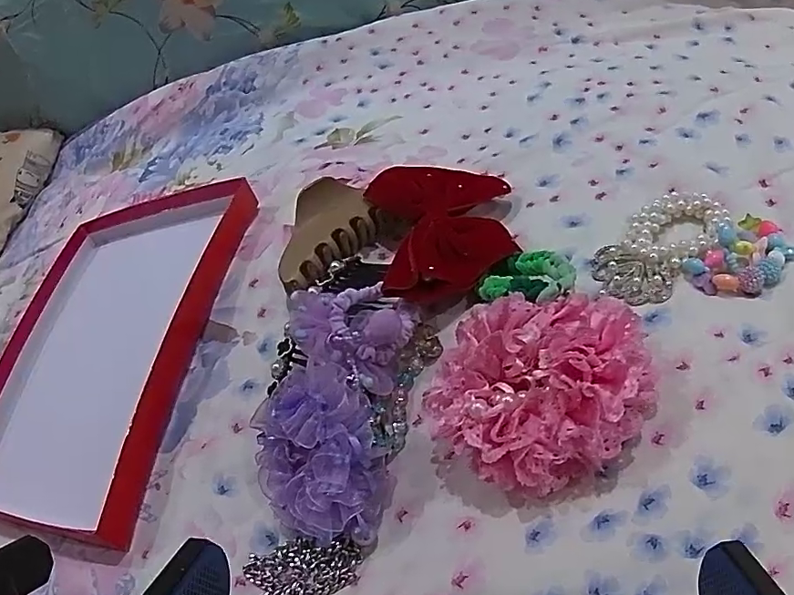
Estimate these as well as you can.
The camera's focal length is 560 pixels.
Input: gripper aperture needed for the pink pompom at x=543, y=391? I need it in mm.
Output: 92 millimetres
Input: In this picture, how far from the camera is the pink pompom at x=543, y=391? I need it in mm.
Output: 212 millimetres
